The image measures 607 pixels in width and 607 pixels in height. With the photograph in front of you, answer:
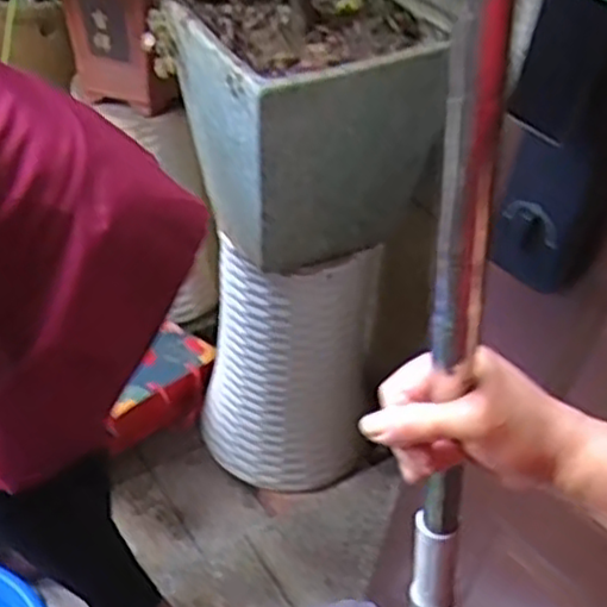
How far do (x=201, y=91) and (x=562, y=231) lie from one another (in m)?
0.689

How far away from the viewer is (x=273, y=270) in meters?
1.249

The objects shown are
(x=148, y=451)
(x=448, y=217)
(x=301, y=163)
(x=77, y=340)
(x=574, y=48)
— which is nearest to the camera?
(x=448, y=217)

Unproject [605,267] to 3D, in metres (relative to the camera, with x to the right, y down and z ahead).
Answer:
(0.222, -0.026, 0.608)

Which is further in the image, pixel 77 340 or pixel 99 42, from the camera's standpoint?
pixel 99 42

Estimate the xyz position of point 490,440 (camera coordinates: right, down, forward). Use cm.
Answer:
(9.8, 7.2, 42.3)

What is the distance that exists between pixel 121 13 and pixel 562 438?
1230 mm

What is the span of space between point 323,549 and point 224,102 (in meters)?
0.845

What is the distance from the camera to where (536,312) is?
65.5 centimetres

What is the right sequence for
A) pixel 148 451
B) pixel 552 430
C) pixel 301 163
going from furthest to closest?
pixel 148 451
pixel 301 163
pixel 552 430

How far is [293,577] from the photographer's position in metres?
1.434

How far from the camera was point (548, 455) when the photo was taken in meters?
0.428

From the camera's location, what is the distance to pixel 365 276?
4.428ft

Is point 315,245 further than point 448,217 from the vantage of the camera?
Yes

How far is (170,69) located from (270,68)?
0.192 meters

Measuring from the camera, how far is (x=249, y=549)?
146.8 centimetres

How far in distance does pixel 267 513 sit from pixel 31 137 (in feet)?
3.257

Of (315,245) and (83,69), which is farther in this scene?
(83,69)

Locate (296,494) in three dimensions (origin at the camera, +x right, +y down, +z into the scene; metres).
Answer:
(-0.013, 0.385, 1.599)

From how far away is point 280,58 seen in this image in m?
1.084

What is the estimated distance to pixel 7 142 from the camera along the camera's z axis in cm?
77.1

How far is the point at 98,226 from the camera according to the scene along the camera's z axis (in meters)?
0.810

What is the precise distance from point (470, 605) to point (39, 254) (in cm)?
81.6
